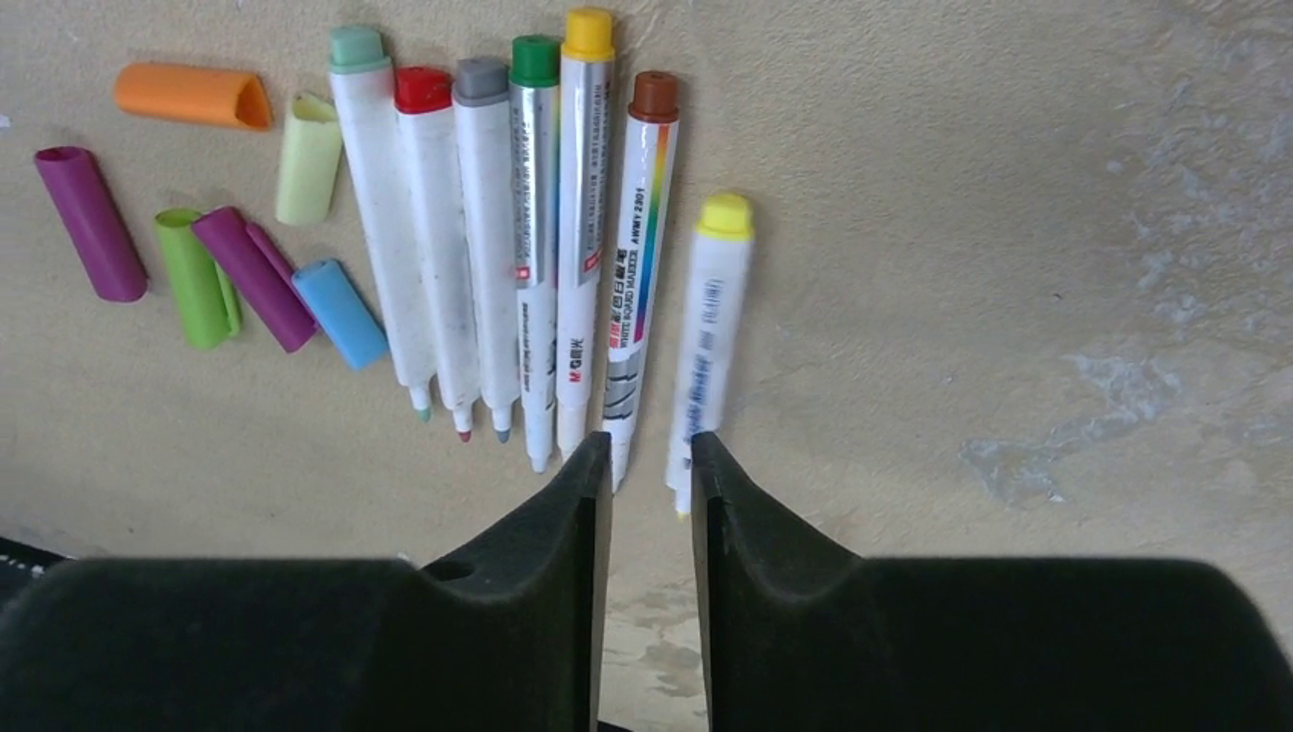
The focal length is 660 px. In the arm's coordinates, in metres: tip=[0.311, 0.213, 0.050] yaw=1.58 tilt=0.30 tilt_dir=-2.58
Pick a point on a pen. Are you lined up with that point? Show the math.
Pen: at (653, 107)
Where the gripper would land: (674, 353)
Offset right in the picture ≈ -0.003 m
Offset up in the picture ≈ 0.066 m
Picture right, in the arm's axes = (cos(yaw), sin(yaw)) = (cos(1.58), sin(1.58)) = (-0.009, 1.000)
Picture up, in the arm's axes = (-sin(yaw), cos(yaw)) = (-1.000, -0.009)
Move = offset right × picture right + offset up × picture up = -0.003 × (-0.009, 1.000) + 0.066 × (-1.000, -0.009) = (-0.066, -0.004) m
Goal = tip + move = (0.311, 0.213) + (-0.066, -0.004) = (0.245, 0.209) m
Length of the move = √((-0.066)² + (-0.004)²) = 0.066 m
Lined up (within 0.02 m)? 0.066 ≥ 0.02, so no
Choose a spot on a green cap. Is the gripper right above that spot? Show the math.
Green cap: at (203, 293)
Where the gripper would land: (674, 353)
Offset right in the picture ≈ -0.132 m
Offset up in the picture ≈ 0.011 m
Picture right, in the arm's axes = (cos(yaw), sin(yaw)) = (cos(1.58), sin(1.58)) = (-0.009, 1.000)
Picture up, in the arm's axes = (-sin(yaw), cos(yaw)) = (-1.000, -0.009)
Move = offset right × picture right + offset up × picture up = -0.132 × (-0.009, 1.000) + 0.011 × (-1.000, -0.009) = (-0.010, -0.132) m
Goal = tip + move = (0.311, 0.213) + (-0.010, -0.132) = (0.301, 0.081) m
Length of the move = √((-0.010)² + (-0.132)²) = 0.132 m
Lined up (within 0.02 m)? 0.132 ≥ 0.02, so no
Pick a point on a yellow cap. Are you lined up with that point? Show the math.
Yellow cap: at (725, 212)
Where the gripper would land: (674, 353)
Offset right in the picture ≈ 0.012 m
Offset up in the picture ≈ 0.043 m
Picture right, in the arm's axes = (cos(yaw), sin(yaw)) = (cos(1.58), sin(1.58)) = (-0.009, 1.000)
Picture up, in the arm's axes = (-sin(yaw), cos(yaw)) = (-1.000, -0.009)
Move = offset right × picture right + offset up × picture up = 0.012 × (-0.009, 1.000) + 0.043 × (-1.000, -0.009) = (-0.043, 0.012) m
Goal = tip + move = (0.311, 0.213) + (-0.043, 0.012) = (0.268, 0.225) m
Length of the move = √((-0.043)² + 0.012²) = 0.045 m
Lined up (within 0.02 m)? 0.045 ≥ 0.02, so no
